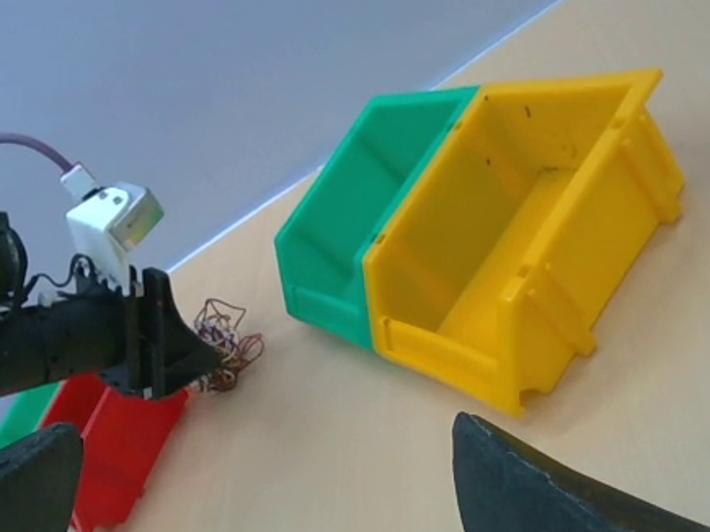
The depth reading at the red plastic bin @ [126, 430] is 58.8 centimeters.
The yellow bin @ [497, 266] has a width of 13.0 centimeters.
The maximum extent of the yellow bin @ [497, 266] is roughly 18.5 centimeters.
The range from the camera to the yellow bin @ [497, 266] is 42.5 centimeters.
